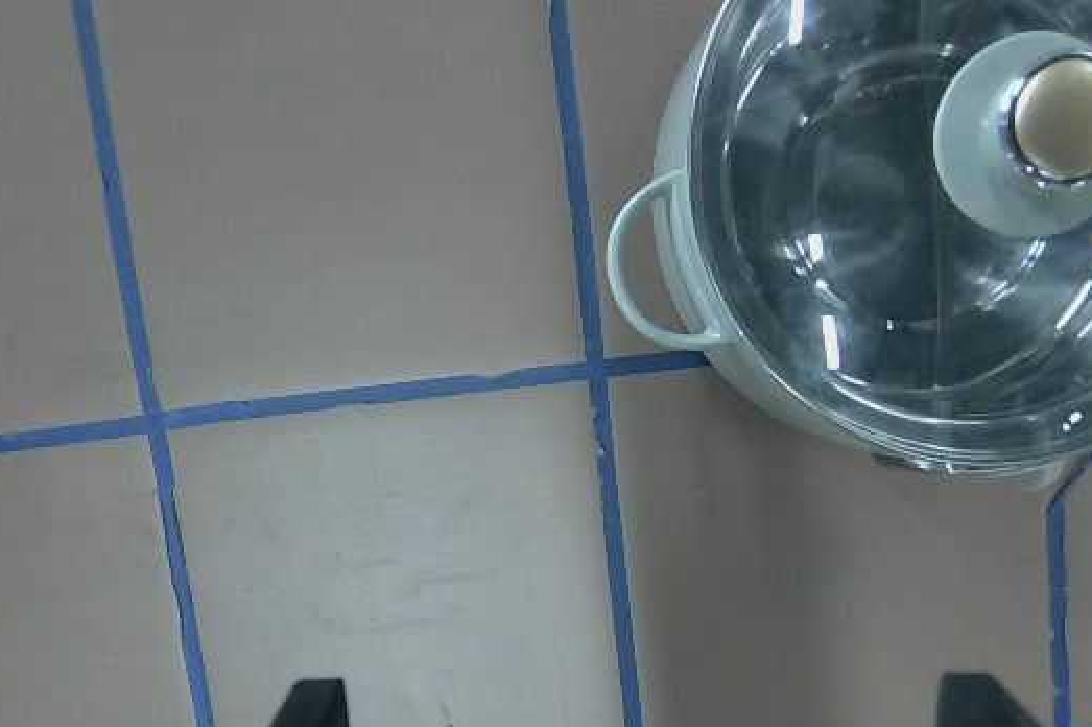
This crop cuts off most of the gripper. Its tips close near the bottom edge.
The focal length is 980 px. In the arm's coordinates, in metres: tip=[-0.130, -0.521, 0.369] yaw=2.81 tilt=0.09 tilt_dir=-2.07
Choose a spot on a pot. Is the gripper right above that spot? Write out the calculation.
Pot: pixel (1001, 205)
Where the gripper would land: (598, 455)
Gap right in the picture ≈ 0.136 m
Gap up in the picture ≈ 0.105 m
Picture right, in the arm's axes = (cos(yaw), sin(yaw)) = (cos(2.81), sin(2.81)) = (-0.946, 0.326)
Picture up, in the arm's axes = (-sin(yaw), cos(yaw)) = (-0.326, -0.946)
Move = gap right × picture right + gap up × picture up = 0.136 × (-0.946, 0.326) + 0.105 × (-0.326, -0.946) = (-0.163, -0.055) m
Goal = tip + move = (-0.130, -0.521) + (-0.163, -0.055) = (-0.293, -0.576) m
Length of the move = √((-0.163)² + (-0.055)²) = 0.172 m
Lined up (within 0.02 m)? 0.172 ≥ 0.02, so no
